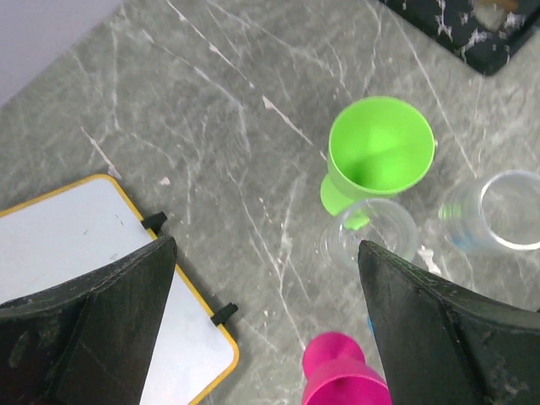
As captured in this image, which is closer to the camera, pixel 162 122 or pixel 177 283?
pixel 177 283

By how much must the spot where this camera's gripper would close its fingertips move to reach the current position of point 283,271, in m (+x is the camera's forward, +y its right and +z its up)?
(0.271, 0.018, -0.066)

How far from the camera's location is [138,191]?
456 millimetres

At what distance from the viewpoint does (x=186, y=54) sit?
18.99 inches

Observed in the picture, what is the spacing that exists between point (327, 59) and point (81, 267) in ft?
1.354

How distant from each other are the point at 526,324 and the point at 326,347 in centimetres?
36.6

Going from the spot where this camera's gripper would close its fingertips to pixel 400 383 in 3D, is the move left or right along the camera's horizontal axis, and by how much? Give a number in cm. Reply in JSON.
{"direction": "right", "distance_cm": 3.9}

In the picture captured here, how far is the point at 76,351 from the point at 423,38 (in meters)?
0.528

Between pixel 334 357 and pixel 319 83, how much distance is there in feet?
1.159

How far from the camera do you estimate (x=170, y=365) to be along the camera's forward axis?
35.2 centimetres

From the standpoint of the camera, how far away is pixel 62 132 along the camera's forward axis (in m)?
0.481

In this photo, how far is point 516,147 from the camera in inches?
16.44

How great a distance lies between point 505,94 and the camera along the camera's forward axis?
430 millimetres

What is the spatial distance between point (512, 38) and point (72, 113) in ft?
2.013

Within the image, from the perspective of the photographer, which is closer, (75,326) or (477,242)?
(75,326)

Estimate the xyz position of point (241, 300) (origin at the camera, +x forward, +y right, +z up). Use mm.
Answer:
(420, -35, -122)

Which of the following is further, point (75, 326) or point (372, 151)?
point (372, 151)

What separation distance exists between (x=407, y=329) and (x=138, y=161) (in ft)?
1.447

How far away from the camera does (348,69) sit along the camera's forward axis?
45.6 centimetres

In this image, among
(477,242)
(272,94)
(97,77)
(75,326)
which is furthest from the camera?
(97,77)

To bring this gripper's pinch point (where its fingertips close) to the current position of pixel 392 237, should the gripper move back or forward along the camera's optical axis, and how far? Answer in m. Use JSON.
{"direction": "forward", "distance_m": 0.121}

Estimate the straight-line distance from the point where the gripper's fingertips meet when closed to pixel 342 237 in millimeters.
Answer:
115

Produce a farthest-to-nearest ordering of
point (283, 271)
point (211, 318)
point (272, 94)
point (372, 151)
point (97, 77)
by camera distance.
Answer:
1. point (97, 77)
2. point (272, 94)
3. point (283, 271)
4. point (211, 318)
5. point (372, 151)

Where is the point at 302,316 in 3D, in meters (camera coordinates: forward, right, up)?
(0.410, 0.041, -0.139)

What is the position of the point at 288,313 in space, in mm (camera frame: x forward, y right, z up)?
(412, 25, -135)

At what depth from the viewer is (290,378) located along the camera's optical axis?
40.0 cm

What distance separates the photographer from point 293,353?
40.4 cm
